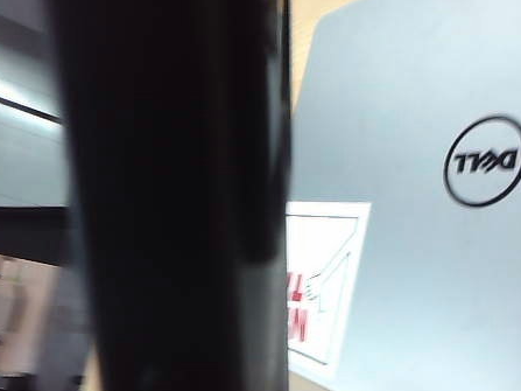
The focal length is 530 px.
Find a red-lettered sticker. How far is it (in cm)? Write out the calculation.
Position in the image: (321, 281)
Edges: (302, 356), (330, 202)
Size in the image = √((330 - 302)² + (356 - 202)²) = 157 px
True size ≈ 8.5 cm
Distance = focal length × true size / size in the image = 530 × 8.5 / 157 = 28.7 cm
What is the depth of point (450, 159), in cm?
23.5
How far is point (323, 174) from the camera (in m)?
0.31
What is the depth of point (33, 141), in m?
3.92
